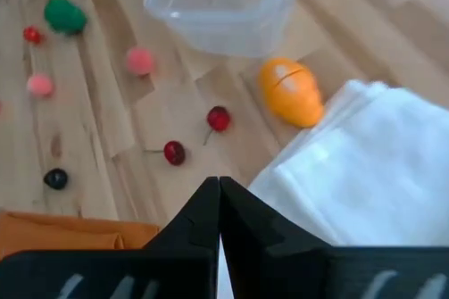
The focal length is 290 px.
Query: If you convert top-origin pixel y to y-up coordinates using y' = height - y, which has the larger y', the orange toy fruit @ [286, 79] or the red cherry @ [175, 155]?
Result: the orange toy fruit
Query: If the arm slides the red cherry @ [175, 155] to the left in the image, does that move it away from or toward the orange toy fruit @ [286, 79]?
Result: away from
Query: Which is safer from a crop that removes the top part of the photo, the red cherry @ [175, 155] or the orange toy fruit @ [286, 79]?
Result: the red cherry
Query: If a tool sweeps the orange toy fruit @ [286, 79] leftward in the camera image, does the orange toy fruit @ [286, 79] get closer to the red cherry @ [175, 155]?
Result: yes
